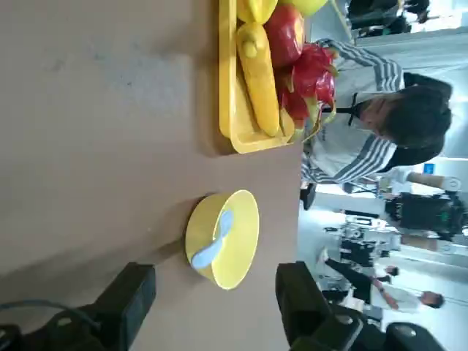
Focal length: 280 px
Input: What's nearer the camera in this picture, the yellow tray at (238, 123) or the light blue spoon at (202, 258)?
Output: light blue spoon
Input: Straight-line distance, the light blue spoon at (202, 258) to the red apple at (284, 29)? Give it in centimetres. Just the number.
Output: 30.0
